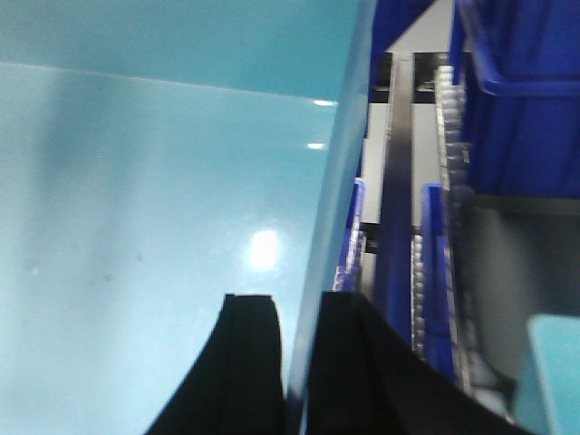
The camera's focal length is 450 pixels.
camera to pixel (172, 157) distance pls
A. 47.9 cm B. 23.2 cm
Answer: B.
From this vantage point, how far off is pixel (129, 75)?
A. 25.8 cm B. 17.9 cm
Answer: A.
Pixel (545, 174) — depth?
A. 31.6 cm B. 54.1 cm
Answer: B.
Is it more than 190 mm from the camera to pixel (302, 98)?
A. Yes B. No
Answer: A.
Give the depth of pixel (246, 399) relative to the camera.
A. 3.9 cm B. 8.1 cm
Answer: B.
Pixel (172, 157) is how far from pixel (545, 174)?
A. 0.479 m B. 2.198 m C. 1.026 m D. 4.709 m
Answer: A.
